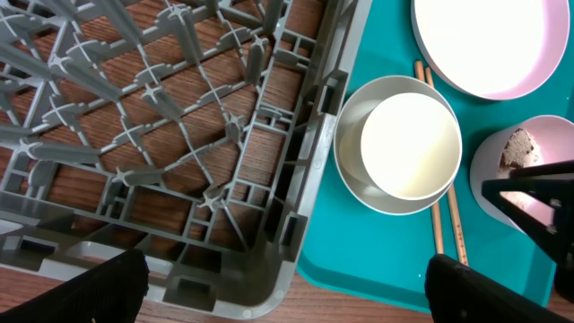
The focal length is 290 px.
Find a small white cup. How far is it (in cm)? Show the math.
Pixel: (401, 144)
Edge pixels: (366, 183), (450, 113)
Apparent size = √((450 − 366)² + (183 − 113)²) = 109 px
Real size ≈ 7.8 cm
Depth = focal length × real size / apparent size = 290 × 7.8 / 109 = 20.8 cm
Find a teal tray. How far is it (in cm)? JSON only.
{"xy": [368, 252], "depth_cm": 29.2}
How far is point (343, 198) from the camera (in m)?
0.288
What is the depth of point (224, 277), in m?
0.204
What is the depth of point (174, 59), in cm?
26.4
